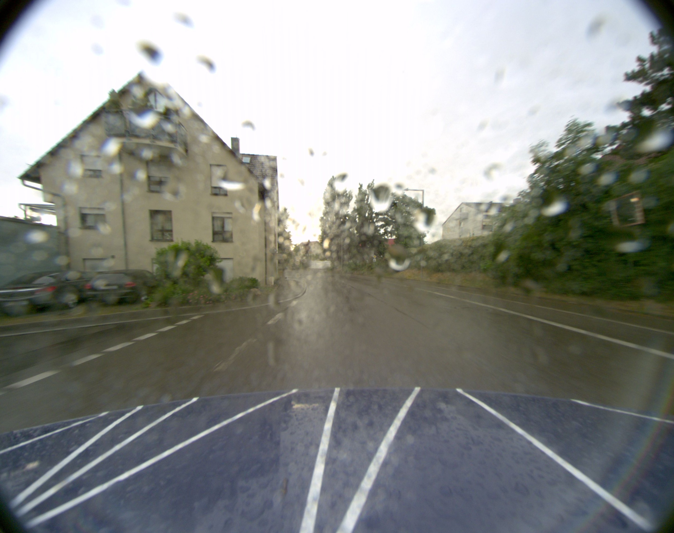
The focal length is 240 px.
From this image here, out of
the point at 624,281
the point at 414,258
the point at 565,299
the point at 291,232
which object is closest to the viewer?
the point at 624,281

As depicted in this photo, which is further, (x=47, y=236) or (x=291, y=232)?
(x=291, y=232)

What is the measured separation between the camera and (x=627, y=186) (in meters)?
7.23

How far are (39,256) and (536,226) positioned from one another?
22.3 m

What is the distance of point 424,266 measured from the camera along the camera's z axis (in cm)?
2506

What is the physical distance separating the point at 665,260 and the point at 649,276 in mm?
503

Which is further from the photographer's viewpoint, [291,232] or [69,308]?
[291,232]

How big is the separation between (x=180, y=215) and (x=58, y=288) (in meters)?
6.21

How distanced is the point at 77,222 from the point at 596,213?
23040mm

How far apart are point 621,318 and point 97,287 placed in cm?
1728

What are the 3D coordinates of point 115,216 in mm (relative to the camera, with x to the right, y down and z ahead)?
(-12259, -2857, 12997)

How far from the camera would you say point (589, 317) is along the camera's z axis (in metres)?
7.94

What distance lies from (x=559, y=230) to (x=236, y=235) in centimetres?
1546

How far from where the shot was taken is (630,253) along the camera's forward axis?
22.1ft

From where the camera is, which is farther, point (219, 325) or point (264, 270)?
point (264, 270)

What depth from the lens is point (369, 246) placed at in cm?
4649

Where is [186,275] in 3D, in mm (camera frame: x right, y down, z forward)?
(-6809, 296, 10596)

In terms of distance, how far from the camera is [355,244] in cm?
4566

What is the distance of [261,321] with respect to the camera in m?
7.52

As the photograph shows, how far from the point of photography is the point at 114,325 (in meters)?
7.49

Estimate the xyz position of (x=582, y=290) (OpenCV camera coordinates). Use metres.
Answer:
(8.36, 0.74, 8.10)

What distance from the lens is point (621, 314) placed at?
6720mm

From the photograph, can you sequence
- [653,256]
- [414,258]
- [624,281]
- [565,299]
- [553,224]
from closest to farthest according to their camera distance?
[653,256]
[624,281]
[565,299]
[553,224]
[414,258]
